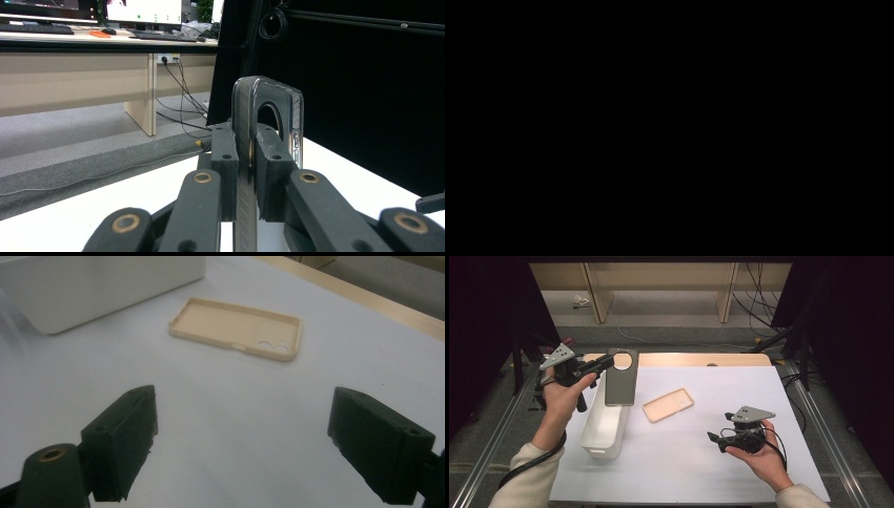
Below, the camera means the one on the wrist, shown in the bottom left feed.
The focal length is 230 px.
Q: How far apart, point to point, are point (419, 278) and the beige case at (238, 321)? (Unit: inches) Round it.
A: I get 81in.
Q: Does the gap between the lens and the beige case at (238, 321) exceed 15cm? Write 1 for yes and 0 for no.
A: 1
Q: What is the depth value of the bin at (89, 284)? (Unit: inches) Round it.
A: I'd estimate 11in.
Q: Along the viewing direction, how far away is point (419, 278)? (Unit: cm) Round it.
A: 164cm.
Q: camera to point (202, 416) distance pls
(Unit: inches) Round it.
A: Looks like 9in.
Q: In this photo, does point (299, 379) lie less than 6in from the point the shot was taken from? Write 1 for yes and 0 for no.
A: 0
